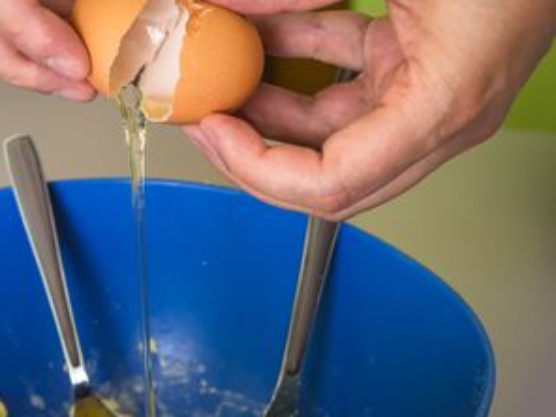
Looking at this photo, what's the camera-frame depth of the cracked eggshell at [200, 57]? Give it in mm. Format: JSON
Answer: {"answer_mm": 605}
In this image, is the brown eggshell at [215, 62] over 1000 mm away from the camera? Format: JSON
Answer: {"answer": false}
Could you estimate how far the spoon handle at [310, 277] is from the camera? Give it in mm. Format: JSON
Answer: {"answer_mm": 627}
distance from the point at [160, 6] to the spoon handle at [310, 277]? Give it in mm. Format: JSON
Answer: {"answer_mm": 97}
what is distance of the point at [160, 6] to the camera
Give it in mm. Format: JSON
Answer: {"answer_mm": 610}
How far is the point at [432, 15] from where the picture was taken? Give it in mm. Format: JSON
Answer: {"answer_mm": 578}
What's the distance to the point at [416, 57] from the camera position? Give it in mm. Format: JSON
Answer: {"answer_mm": 581}
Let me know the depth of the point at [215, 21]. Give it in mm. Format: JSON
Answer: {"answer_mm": 608}
